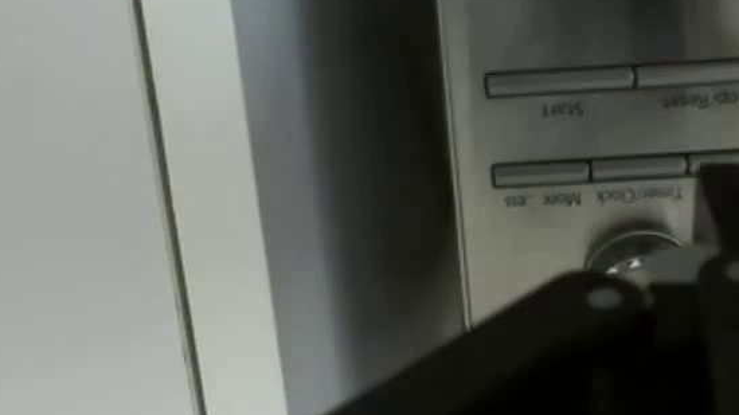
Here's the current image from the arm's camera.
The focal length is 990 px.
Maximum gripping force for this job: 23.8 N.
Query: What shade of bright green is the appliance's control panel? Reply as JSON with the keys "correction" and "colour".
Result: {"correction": "The control panel is not bright green.", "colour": "silver-grey"}
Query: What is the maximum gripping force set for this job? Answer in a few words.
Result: 23.8 N
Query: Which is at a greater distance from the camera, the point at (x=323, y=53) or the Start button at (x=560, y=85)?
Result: It's the point at (x=323, y=53).
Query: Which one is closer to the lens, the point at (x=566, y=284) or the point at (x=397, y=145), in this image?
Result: That would be the point at (x=566, y=284).
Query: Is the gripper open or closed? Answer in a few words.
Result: Can't tell; it's only partly in view.
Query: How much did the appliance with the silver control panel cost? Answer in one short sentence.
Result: The photo can't tell me what the appliance cost.
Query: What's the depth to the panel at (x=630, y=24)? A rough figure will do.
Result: Looks like 209 mm.
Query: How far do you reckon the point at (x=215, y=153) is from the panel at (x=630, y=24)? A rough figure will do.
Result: That's roughly 94 mm.
